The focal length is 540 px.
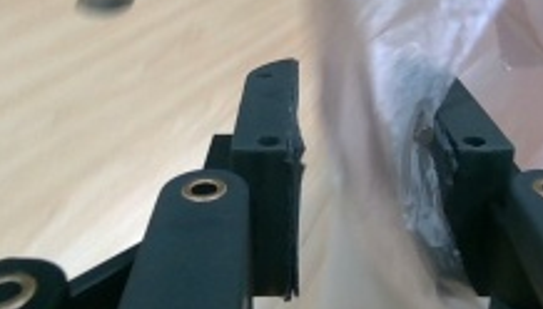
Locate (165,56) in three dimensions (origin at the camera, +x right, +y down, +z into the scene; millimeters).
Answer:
(-81, -76, 417)

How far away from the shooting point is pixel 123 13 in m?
0.455

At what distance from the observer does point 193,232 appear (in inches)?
2.64

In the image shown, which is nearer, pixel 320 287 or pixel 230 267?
pixel 230 267

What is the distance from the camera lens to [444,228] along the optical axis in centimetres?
8.5

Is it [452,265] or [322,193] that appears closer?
[452,265]

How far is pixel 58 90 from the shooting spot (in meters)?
0.381

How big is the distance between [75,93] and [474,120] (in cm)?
34.1

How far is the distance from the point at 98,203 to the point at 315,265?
126mm

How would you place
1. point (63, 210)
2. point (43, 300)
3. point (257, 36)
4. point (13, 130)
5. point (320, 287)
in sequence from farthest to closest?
point (257, 36) > point (13, 130) > point (63, 210) > point (320, 287) > point (43, 300)

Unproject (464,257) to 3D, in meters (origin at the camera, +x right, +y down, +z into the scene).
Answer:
(0.030, 0.016, 0.085)

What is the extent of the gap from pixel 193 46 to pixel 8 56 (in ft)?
0.441

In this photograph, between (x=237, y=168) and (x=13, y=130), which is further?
(x=13, y=130)

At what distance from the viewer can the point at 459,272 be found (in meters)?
0.086

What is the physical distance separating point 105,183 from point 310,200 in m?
0.120

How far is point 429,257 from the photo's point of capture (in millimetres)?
87

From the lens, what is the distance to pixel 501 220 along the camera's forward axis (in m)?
0.076

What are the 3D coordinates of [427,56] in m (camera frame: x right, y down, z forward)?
(0.028, -0.017, 0.093)

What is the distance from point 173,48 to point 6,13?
145 millimetres

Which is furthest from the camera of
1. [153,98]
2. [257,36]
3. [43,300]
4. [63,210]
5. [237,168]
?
[257,36]

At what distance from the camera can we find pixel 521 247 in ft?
0.225

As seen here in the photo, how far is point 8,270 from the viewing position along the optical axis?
0.064 metres

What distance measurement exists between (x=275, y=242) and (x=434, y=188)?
0.088 feet
